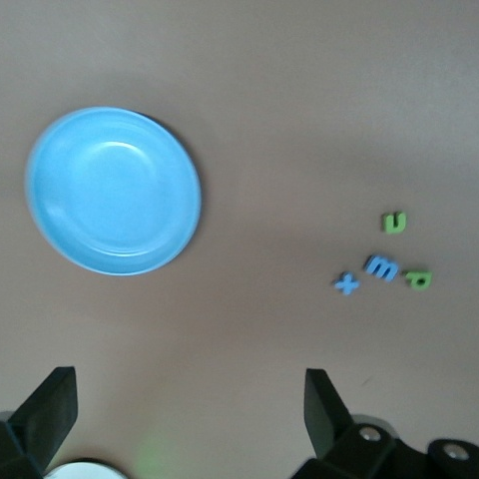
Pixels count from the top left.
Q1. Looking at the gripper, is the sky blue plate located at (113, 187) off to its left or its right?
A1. The sky blue plate located at (113, 187)? left.

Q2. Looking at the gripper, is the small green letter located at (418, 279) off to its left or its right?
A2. The small green letter located at (418, 279)? right.

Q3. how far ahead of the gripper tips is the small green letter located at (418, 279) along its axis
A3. Roughly 13.2 inches ahead of the tips.

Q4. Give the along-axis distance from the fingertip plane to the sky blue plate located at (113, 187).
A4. 12.2 inches more.

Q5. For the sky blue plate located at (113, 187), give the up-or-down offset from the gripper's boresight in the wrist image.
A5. Go 4.1 inches up.

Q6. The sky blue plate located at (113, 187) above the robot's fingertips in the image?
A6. Yes.

